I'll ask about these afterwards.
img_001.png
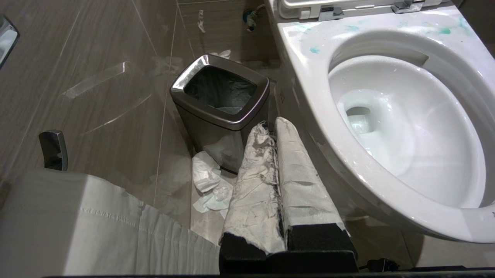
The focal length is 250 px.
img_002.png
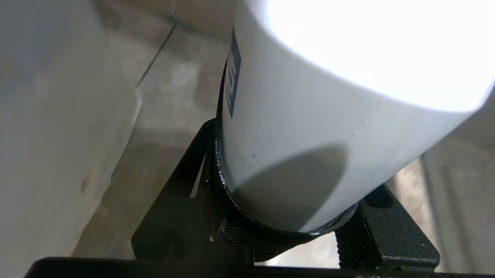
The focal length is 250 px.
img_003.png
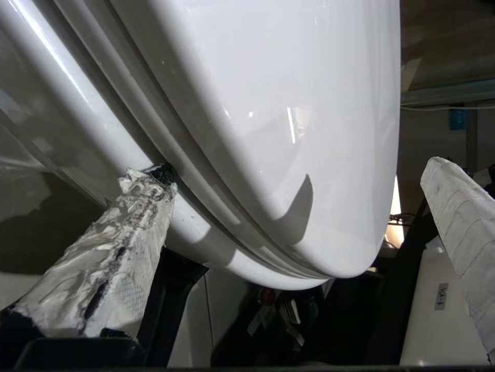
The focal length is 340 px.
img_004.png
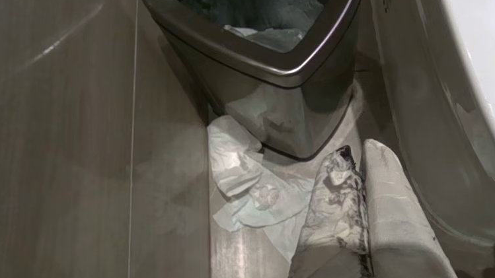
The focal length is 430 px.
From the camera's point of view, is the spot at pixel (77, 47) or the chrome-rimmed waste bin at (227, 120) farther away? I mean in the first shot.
The chrome-rimmed waste bin at (227, 120) sits farther back.
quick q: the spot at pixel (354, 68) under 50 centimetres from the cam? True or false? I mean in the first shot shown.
false
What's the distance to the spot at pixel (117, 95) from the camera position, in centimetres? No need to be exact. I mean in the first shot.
Close to 43 centimetres.
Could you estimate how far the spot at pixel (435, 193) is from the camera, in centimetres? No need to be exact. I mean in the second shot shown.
About 36 centimetres from the camera.
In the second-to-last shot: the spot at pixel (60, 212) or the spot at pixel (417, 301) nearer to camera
The spot at pixel (417, 301) is closest.
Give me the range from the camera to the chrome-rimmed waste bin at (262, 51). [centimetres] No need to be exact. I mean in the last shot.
Around 51 centimetres.
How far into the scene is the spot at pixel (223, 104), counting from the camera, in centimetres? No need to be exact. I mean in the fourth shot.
The depth is 72 centimetres.
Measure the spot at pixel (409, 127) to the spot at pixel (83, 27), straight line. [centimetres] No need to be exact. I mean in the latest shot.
I get 52 centimetres.
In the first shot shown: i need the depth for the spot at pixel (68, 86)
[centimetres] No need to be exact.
Around 31 centimetres.
